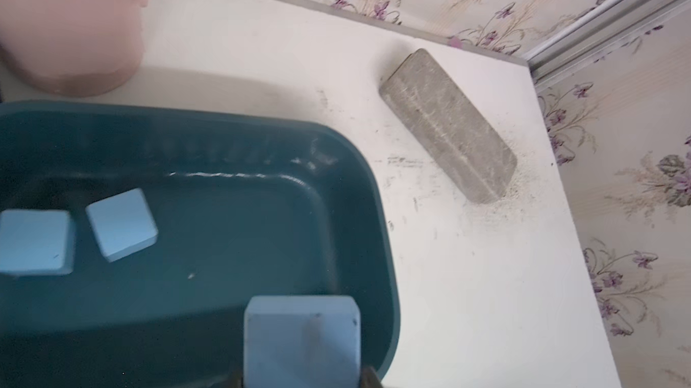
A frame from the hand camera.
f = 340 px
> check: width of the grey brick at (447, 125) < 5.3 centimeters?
No.
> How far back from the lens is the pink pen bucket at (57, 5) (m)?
0.173 meters.
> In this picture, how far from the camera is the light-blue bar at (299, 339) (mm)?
80 millimeters.
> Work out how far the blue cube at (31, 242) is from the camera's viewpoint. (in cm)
18.1 centimeters.
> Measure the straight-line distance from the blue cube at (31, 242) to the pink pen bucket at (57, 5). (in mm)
115 millimeters.
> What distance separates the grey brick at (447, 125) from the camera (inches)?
13.5 inches.
